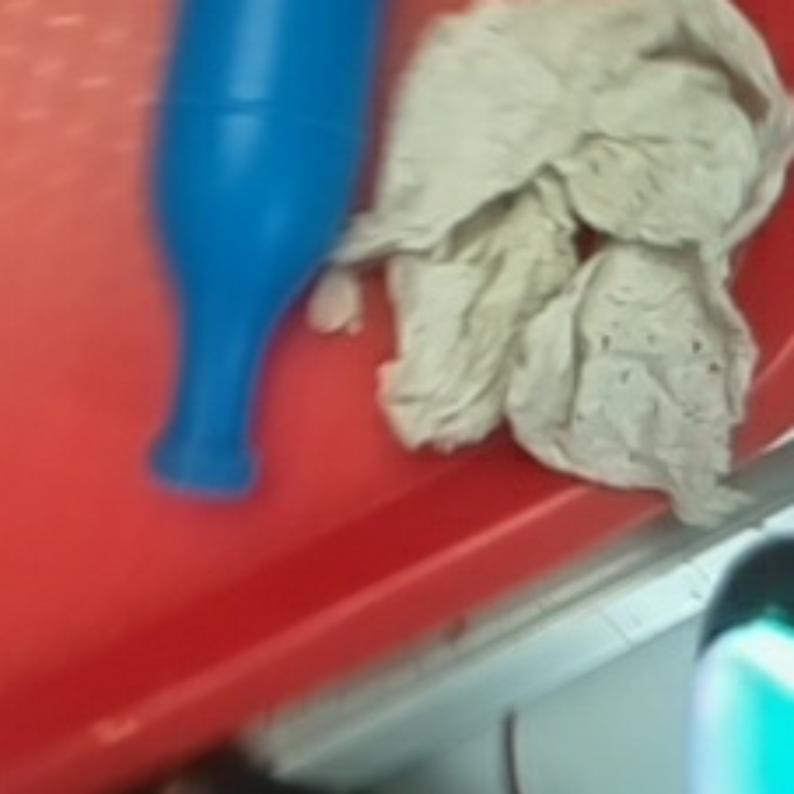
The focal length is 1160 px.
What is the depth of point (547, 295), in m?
0.171
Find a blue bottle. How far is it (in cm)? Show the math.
Pixel: (260, 85)
Edge pixels: (159, 107), (369, 139)
Apparent size = sqrt((369 - 159)^2 + (139 - 107)^2) = 212 px
Real size ≈ 3.1 cm
Distance from the camera = focal length * real size / apparent size = 1160 * 3.1 / 212 = 17.0 cm
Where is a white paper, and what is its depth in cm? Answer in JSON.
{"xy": [582, 236], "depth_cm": 17.2}
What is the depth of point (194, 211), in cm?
16.7
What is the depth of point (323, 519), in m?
0.191
